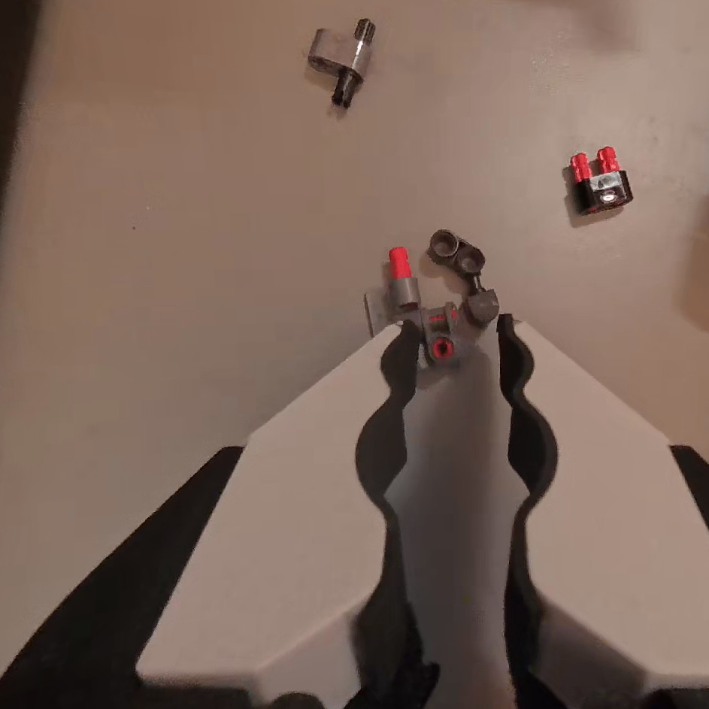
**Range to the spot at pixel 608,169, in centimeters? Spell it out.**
Sixteen centimetres.

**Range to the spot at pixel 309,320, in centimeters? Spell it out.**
Seventeen centimetres.

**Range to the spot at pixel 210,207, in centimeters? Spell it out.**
Seventeen centimetres.

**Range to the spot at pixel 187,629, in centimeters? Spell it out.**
Seven centimetres.

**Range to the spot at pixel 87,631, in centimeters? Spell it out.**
Seven centimetres.

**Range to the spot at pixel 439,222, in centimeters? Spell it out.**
Seventeen centimetres.

